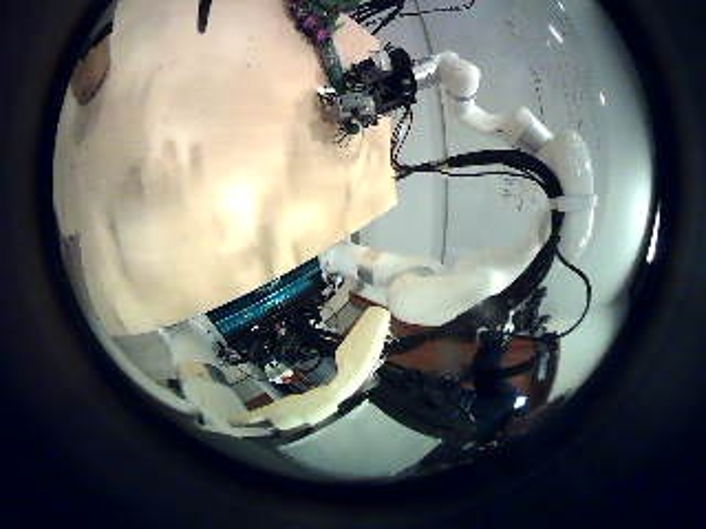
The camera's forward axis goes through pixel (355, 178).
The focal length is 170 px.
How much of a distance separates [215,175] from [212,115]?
0.321ft

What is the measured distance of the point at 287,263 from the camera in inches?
12.49

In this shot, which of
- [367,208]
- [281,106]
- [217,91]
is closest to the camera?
[217,91]

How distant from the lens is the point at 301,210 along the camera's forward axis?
0.350 m

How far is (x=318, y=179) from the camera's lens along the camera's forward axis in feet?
1.280

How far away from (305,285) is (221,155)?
38.7cm

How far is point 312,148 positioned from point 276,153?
89 mm

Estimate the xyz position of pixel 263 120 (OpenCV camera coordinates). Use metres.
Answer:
(-0.173, -0.111, 0.281)

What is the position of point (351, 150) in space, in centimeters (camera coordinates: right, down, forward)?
(-1.0, -8.2, 49.0)

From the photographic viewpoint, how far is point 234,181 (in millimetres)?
243

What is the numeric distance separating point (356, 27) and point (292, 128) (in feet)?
1.718

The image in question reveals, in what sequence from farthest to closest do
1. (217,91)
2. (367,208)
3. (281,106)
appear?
(367,208)
(281,106)
(217,91)

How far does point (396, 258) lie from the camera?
35.9cm

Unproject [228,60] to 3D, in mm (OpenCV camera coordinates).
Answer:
(-229, -213, 209)

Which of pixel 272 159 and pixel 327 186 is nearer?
pixel 272 159

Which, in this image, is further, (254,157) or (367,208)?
(367,208)

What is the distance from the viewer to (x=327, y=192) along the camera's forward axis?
0.413 meters

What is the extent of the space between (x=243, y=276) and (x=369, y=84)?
1.549ft

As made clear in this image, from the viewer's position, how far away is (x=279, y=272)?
298mm

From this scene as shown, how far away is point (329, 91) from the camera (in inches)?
13.57

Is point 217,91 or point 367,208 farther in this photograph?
point 367,208

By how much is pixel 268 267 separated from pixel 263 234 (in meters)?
0.071

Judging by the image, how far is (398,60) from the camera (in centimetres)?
32.9
